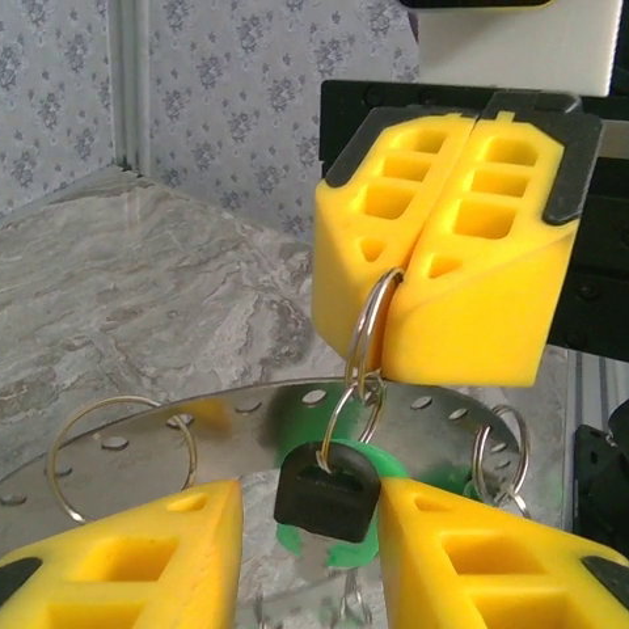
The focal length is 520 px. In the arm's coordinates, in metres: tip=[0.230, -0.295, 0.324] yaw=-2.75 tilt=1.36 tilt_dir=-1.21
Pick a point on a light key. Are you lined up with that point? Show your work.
Light key: pixel (328, 495)
Going straight down, the gripper lands at: (308, 508)
Error right in the image ≈ 0.003 m
Error up in the image ≈ 0.003 m
Image right, in the arm's axes = (cos(yaw), sin(yaw)) = (cos(-2.75), sin(-2.75)) = (-0.924, -0.382)
Image up, in the arm's axes = (-sin(yaw), cos(yaw)) = (0.382, -0.924)
Move = error right * image right + error up * image up = 0.003 * (-0.924, -0.382) + 0.003 * (0.382, -0.924) = (-0.002, -0.004) m
Goal = tip + move = (0.230, -0.295) + (-0.002, -0.004) = (0.228, -0.299) m
Length of the move = sqrt((-0.002)^2 + (-0.004)^2) = 0.004 m
Lined up (within 0.02 m)? 0.004 < 0.02, so yes
